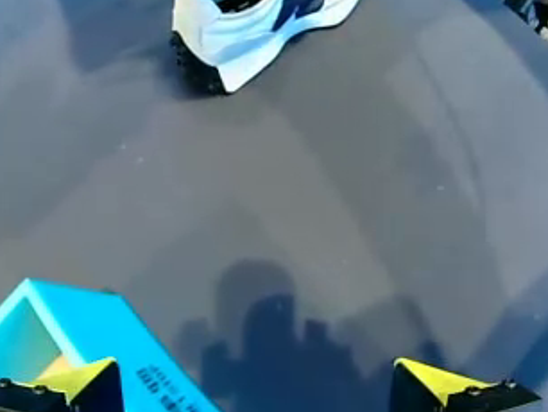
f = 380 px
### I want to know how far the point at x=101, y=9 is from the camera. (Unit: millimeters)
432mm.

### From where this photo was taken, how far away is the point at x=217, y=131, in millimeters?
373mm.

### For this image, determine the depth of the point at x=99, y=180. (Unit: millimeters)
360mm.

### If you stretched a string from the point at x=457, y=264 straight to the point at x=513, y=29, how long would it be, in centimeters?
36.5cm.

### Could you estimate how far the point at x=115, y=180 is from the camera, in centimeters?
36.0cm.

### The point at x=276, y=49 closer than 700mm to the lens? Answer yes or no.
Yes.

